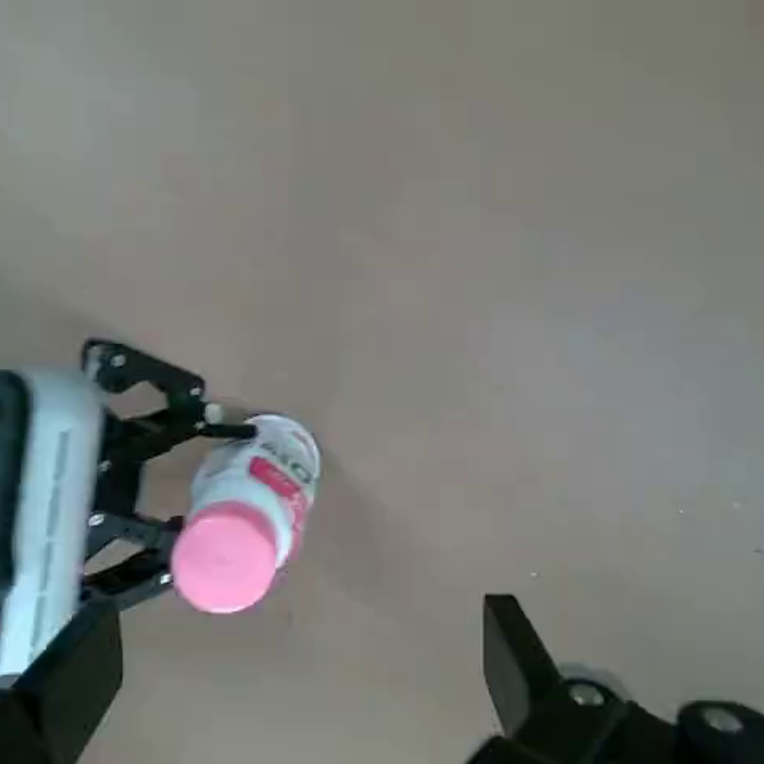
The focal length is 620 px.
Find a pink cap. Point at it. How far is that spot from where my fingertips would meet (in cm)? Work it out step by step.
Where the fingertips would meet: pixel (307, 600), depth ~ 15.6 cm
Pink cap: pixel (223, 549), depth ~ 22.6 cm
Forward = object depth - fingertip depth = 22.6 - 15.6 = 7.0 cm
Right of the fingertips ~ -3.5 cm
Down from the fingertips ~ 0.6 cm
Total distance = sqrt(forward**2 + right**2 + down**2) = sqrt(7.0**2 + (-3.5)**2 + 0.6**2) = 7.8 cm
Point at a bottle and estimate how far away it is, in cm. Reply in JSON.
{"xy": [255, 486], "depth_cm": 26.0}
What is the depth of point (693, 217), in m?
0.419
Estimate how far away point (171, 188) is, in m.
0.411
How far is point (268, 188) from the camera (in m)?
0.412
